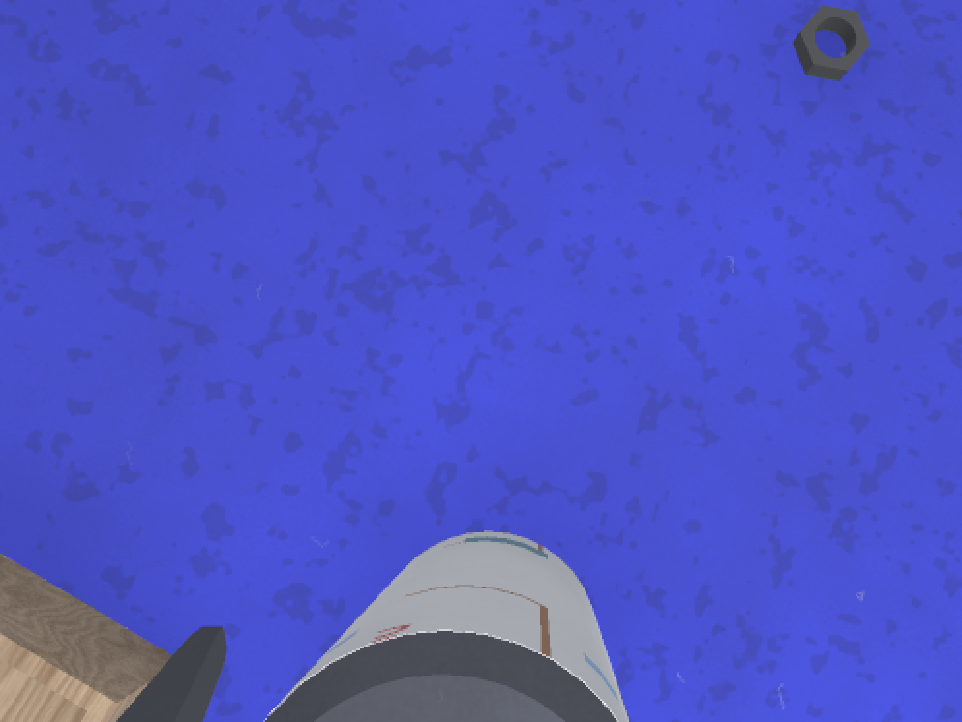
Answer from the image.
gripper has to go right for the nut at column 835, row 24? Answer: yes
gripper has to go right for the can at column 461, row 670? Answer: no
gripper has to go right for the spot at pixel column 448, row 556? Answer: no
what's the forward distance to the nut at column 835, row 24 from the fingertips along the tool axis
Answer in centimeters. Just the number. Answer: 18.9
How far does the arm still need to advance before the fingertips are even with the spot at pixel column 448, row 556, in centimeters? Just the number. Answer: 7.7
